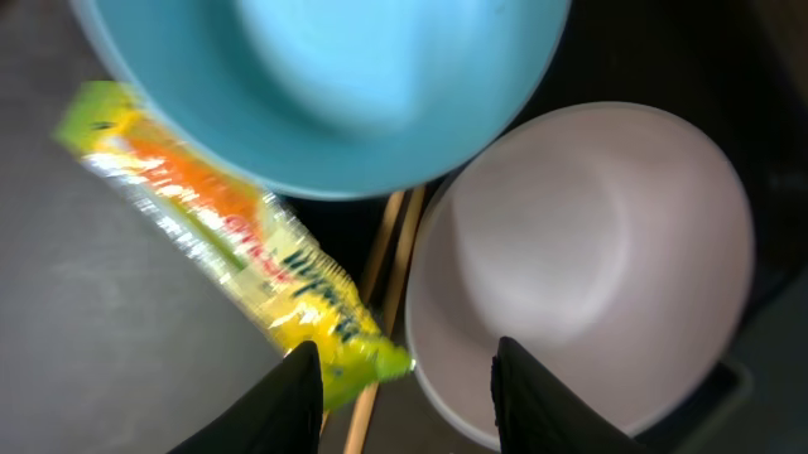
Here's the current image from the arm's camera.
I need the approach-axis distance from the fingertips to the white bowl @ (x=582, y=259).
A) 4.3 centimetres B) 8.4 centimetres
B) 8.4 centimetres
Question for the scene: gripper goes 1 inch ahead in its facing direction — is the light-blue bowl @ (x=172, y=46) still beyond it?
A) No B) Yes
B) Yes
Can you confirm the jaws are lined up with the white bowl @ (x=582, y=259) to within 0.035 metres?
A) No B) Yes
A) No
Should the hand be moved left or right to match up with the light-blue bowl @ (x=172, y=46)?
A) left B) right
A) left
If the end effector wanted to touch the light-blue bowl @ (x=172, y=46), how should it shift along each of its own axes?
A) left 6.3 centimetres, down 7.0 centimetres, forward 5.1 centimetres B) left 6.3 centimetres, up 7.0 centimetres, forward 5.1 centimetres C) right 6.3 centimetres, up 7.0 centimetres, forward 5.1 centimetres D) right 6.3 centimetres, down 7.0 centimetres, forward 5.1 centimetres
B) left 6.3 centimetres, up 7.0 centimetres, forward 5.1 centimetres
